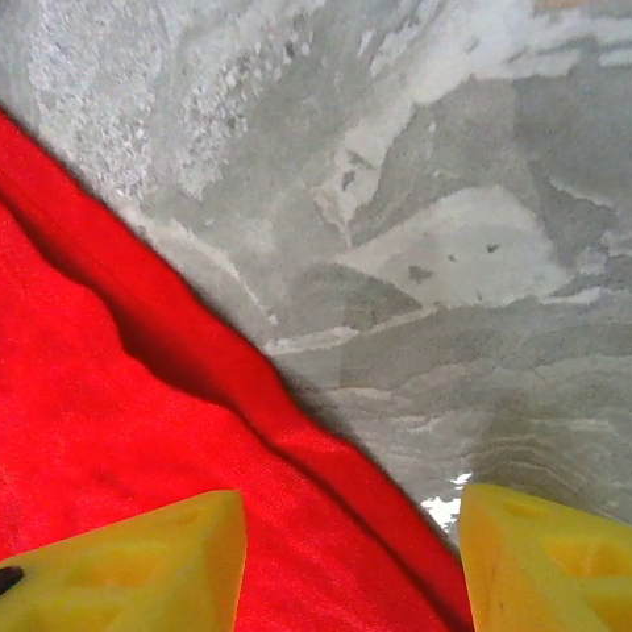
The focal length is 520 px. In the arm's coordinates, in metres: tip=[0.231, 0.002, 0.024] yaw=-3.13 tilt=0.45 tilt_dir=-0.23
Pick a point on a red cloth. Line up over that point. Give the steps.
Red cloth: pixel (91, 400)
Spot straight below the gripper: (379, 470)
Error right in the picture ≈ -0.080 m
Error up in the picture ≈ 0.000 m
Picture right, in the arm's axes = (cos(yaw), sin(yaw)) = (cos(-3.13), sin(-3.13)) = (-1.000, -0.012)
Picture up, in the arm's axes = (-sin(yaw), cos(yaw)) = (0.012, -1.000)
Move = error right * picture right + error up * picture up = -0.080 * (-1.000, -0.012) + 0.000 * (0.012, -1.000) = (0.080, 0.001) m
New position = tip + move = (0.231, 0.002) + (0.080, 0.001) = (0.311, 0.003) m
Length of the move = sqrt(0.080^2 + 0.001^2) = 0.080 m
Already lined up (within 0.02 m)? 0.080 >= 0.02, so no
